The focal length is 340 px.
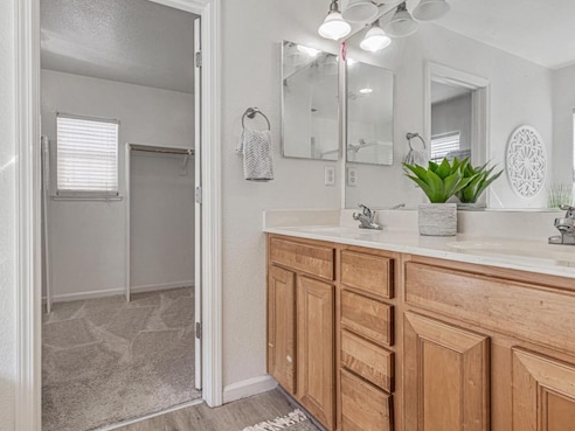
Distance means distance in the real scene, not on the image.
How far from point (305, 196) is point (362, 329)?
98 centimetres

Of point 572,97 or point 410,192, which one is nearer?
point 572,97

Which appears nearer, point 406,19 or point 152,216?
point 406,19

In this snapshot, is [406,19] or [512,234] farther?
[406,19]

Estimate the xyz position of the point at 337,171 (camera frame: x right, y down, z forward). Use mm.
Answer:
(318, -287, 2169)

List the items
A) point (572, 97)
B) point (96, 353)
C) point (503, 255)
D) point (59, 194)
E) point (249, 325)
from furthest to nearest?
point (59, 194) → point (96, 353) → point (249, 325) → point (572, 97) → point (503, 255)

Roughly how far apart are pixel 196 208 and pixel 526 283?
148 cm

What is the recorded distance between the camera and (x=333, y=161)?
215 cm

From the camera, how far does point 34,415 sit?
141 cm

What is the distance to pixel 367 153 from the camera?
206 centimetres

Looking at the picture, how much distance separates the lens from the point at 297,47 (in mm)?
1975

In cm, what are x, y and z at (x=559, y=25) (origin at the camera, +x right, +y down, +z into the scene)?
(96, -67, 118)

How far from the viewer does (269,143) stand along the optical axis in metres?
1.80

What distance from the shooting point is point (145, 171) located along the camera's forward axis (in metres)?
4.05

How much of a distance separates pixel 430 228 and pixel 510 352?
0.69 meters

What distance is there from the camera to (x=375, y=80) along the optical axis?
2.00m

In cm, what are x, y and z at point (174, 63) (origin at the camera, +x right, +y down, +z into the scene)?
(-112, -151, 332)

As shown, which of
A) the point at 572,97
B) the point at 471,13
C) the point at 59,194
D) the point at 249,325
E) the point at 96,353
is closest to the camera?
the point at 572,97

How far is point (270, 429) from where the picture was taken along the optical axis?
159 cm

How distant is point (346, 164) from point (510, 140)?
962 millimetres

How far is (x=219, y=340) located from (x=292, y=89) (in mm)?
1459

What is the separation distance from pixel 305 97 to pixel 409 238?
1127 mm

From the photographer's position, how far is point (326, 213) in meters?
2.12
